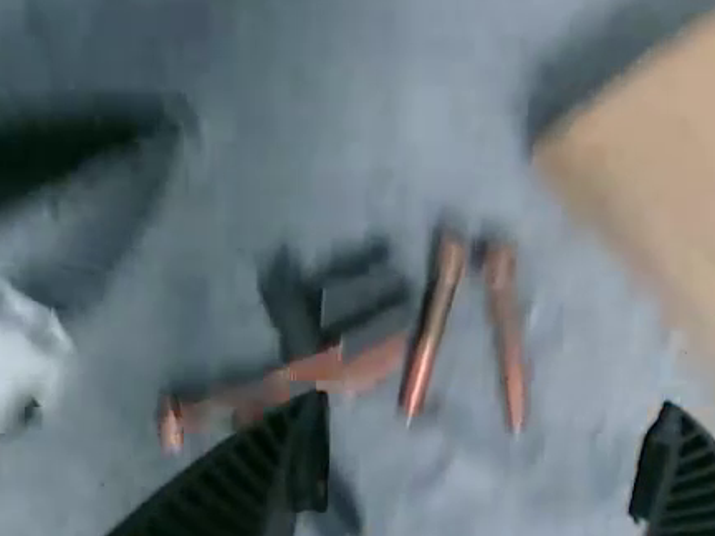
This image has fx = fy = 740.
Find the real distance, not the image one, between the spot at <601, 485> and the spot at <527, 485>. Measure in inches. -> They're about 1.2 inches apart.
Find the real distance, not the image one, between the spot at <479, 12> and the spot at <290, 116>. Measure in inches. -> They're about 3.6 inches apart.
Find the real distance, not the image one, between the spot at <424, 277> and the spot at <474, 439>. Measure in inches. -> They're about 2.7 inches apart.
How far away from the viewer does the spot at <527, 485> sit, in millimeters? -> Its depth is about 292 millimeters.
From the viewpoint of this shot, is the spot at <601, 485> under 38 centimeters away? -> Yep.
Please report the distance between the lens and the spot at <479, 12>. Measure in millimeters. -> Roughly 318 millimeters from the viewpoint.
